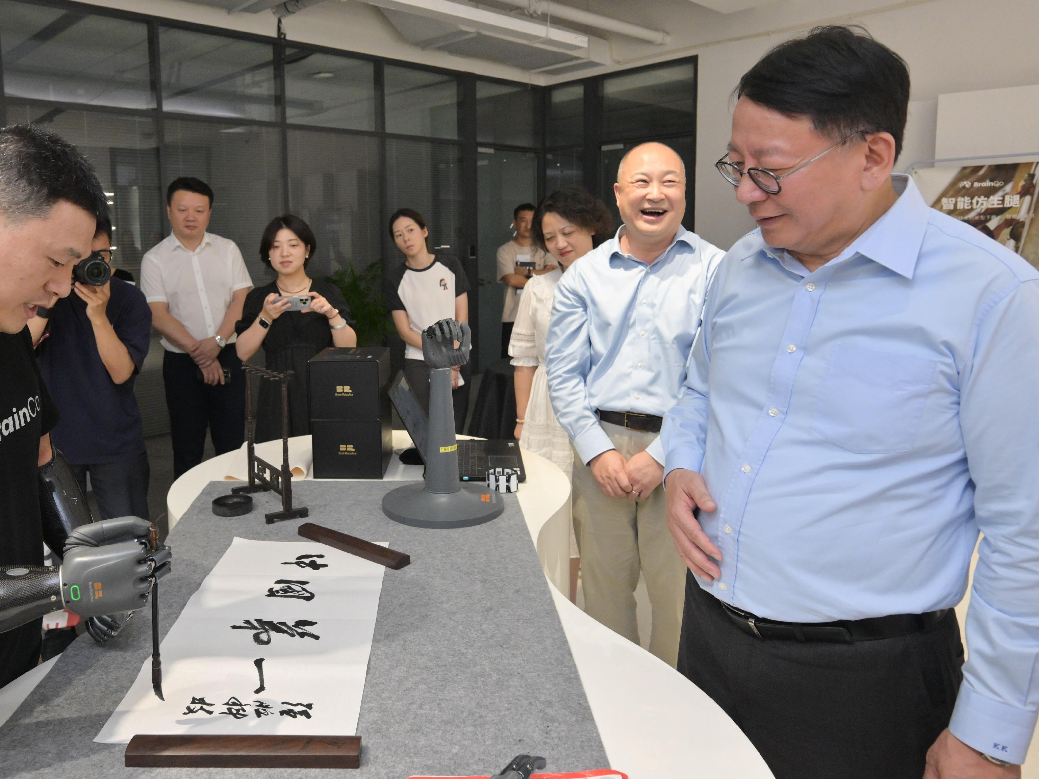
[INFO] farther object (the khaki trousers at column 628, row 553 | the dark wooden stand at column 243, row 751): the khaki trousers
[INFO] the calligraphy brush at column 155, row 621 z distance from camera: 1.32 metres
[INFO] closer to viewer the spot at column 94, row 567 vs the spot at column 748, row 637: the spot at column 94, row 567
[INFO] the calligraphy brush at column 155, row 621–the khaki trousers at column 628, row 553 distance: 1.34 metres
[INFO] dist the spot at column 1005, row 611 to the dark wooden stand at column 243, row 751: 1.07 metres
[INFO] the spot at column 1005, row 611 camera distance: 1.28 metres
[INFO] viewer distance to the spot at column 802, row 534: 1.39 metres
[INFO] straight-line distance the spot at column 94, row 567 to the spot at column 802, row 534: 1.05 metres
